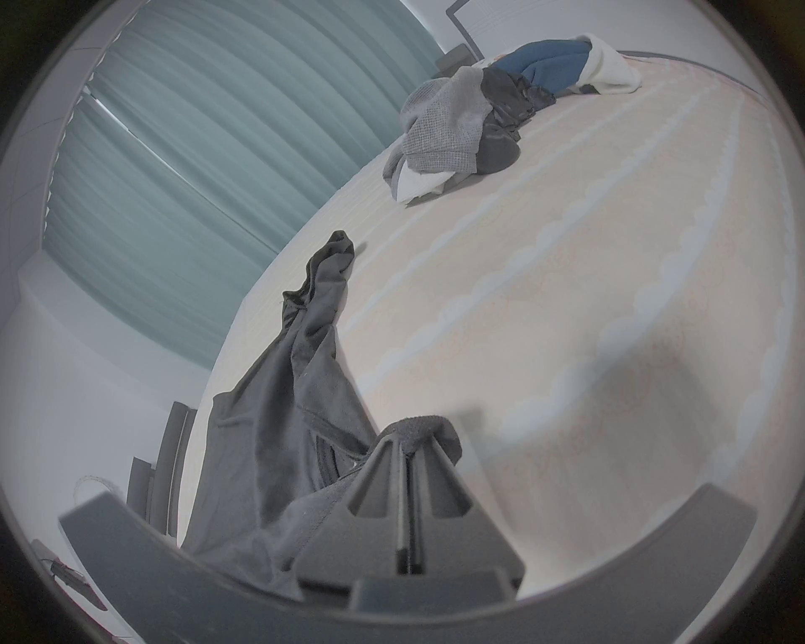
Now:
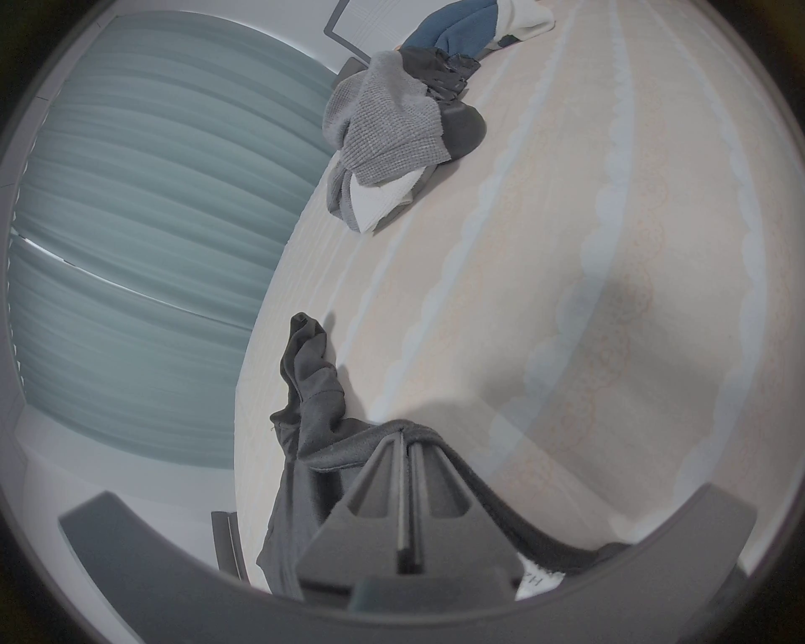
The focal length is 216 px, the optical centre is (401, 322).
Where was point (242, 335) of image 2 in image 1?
[267, 255]
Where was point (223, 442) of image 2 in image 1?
[212, 344]
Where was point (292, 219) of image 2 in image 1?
[352, 168]
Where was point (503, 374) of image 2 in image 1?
[432, 309]
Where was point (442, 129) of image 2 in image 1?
[478, 149]
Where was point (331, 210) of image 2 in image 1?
[385, 177]
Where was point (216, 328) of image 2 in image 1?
[246, 240]
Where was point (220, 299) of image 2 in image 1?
[260, 216]
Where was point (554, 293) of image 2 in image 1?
[481, 273]
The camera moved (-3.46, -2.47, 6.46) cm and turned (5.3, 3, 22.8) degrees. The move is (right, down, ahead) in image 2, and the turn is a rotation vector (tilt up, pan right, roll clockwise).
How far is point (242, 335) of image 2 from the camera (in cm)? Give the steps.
Match in image 1: (267, 255)
Lens distortion: too large to triangulate
Depth by eye ≈ 124.7 cm
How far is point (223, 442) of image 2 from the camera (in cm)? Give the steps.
Match in image 1: (212, 344)
Lens distortion: too large to triangulate
Depth by eye ≈ 145.0 cm
